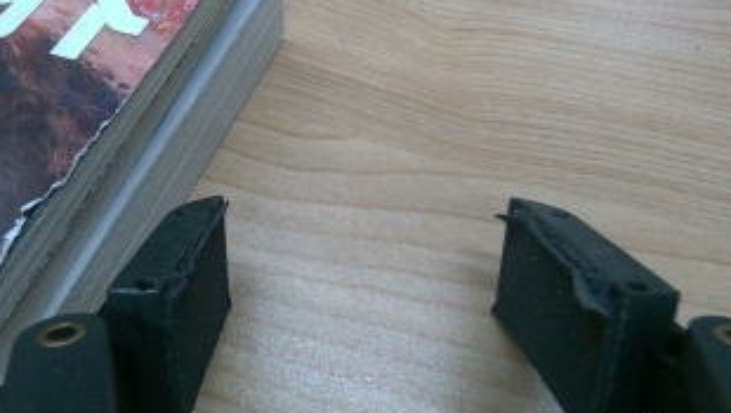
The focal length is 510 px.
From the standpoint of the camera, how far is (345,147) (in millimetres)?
128

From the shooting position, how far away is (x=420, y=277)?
0.112 meters

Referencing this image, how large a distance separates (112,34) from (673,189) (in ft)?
0.424

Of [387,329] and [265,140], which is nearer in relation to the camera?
[387,329]

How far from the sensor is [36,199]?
0.075m

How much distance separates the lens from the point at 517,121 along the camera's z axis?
0.136 metres

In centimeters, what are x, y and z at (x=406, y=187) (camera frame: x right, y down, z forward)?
(1.0, -0.5, 12.3)

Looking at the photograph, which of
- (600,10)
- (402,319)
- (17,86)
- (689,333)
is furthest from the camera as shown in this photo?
(600,10)

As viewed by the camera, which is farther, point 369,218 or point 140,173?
point 369,218

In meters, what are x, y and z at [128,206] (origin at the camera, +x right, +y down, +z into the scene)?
(-0.046, 0.000, 0.095)

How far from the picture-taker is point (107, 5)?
0.098 meters

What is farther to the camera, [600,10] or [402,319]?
[600,10]

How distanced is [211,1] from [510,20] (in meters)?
0.092

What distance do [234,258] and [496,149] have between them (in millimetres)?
69

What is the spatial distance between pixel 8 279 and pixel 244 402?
0.155ft

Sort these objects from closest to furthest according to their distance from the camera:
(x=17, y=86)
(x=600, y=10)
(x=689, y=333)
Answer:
(x=689, y=333), (x=17, y=86), (x=600, y=10)

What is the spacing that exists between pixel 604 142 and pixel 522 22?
46 millimetres

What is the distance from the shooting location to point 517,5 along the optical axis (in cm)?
15.8

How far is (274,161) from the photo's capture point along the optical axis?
12.4 cm

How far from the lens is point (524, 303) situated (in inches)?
3.38

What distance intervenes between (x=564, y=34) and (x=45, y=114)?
0.137 metres

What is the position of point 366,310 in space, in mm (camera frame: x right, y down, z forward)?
(0, 22, 107)

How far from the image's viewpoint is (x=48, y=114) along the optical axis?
0.274 ft
